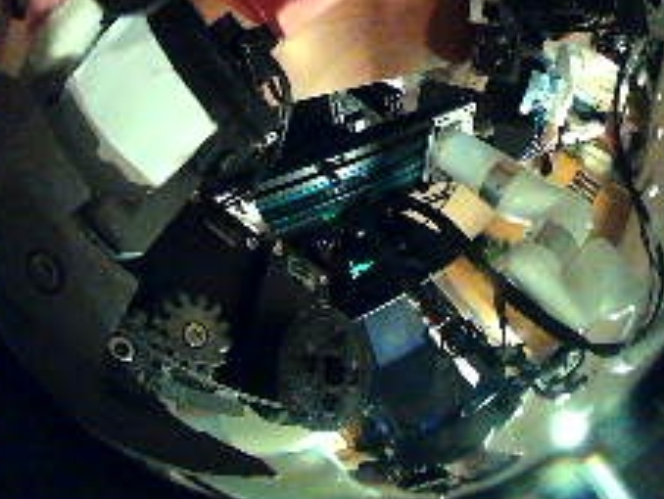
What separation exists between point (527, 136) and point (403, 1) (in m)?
0.750

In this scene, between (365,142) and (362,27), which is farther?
(365,142)

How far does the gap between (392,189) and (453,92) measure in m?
0.631

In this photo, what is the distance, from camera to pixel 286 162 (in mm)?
313

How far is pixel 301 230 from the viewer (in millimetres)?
428

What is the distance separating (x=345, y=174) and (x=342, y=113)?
421 millimetres

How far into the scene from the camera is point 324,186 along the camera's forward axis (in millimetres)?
359

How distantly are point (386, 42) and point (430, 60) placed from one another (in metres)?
0.075

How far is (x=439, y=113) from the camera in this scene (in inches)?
12.76

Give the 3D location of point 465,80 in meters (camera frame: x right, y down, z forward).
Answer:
(0.943, -0.998, 1.040)

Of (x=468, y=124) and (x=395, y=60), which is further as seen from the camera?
(x=468, y=124)

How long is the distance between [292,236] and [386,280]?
0.187 m

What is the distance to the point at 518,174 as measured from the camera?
291 millimetres

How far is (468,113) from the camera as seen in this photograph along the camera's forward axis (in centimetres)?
34.5

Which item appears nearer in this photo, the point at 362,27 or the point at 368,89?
the point at 362,27

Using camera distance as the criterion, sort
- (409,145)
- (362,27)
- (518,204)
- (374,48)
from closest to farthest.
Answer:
(362,27) → (374,48) → (518,204) → (409,145)

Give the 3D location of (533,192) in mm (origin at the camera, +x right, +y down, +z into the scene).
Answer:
(313, -43, 278)

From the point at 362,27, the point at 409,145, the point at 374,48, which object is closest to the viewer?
the point at 362,27

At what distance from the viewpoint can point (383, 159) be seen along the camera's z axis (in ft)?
1.180

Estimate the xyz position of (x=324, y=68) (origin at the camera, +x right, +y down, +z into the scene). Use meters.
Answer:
(-0.008, -0.156, 0.153)

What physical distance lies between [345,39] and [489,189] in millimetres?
340

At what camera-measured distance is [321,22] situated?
113 mm

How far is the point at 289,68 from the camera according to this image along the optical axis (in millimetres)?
143
